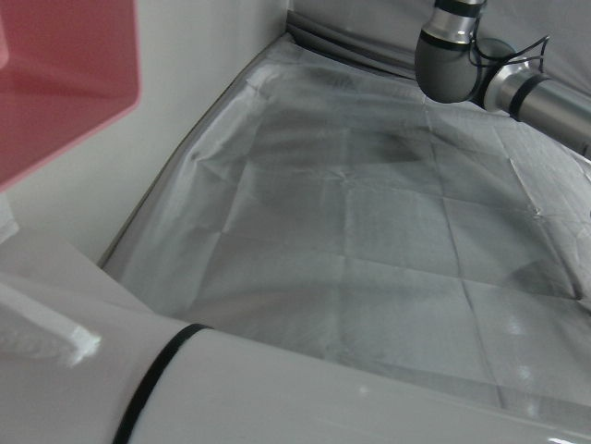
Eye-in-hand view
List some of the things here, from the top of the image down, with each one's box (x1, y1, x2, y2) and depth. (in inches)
- pink plastic bin: [0, 0, 139, 191], 12.4 in
- gray fabric sheet: [105, 39, 591, 432], 28.4 in

